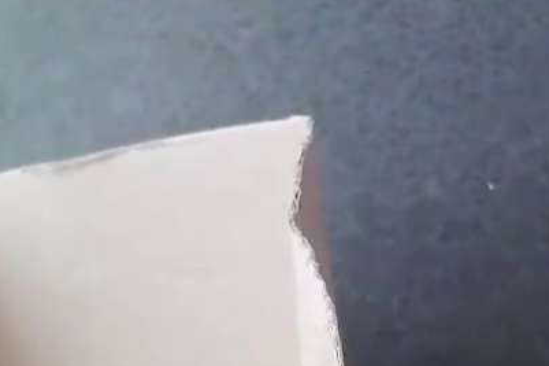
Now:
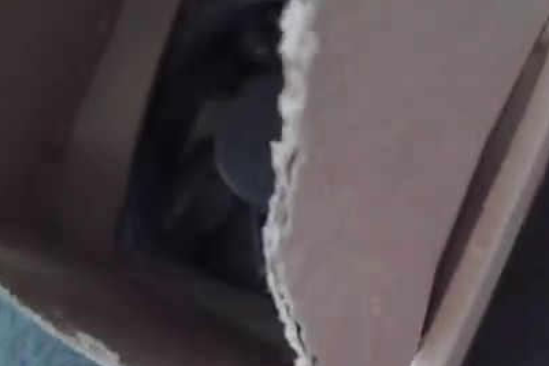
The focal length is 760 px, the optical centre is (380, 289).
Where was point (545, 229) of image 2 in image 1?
out of view
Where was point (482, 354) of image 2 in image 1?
out of view
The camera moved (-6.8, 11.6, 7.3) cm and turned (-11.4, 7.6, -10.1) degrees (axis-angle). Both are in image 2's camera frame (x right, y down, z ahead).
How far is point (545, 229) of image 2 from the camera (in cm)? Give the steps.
In image 1: out of view, so can't triangulate
Depth by eye ≈ 23.1 cm
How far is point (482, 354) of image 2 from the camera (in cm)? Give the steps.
In image 1: out of view, so can't triangulate
Depth by eye ≈ 23.5 cm
